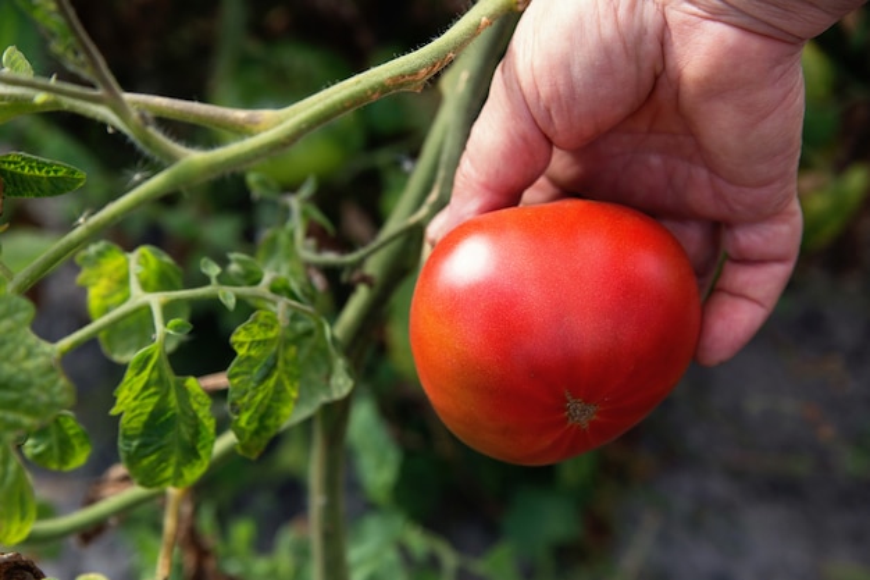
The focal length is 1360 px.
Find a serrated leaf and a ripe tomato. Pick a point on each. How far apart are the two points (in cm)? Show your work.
Serrated leaf: pixel (261, 380), depth ≈ 44.2 cm
Ripe tomato: pixel (553, 327), depth ≈ 42.7 cm
Offset across the image ≈ 9.5 cm
Depth offset = 44.2 - 42.7 = 1.5 cm
Straight-line distance = √(offset across the image² + depth offset²) = √(9.5² + 1.5²) = 9.6 cm
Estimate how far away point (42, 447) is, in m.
0.43
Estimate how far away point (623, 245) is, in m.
0.44
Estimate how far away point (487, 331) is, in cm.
43.2
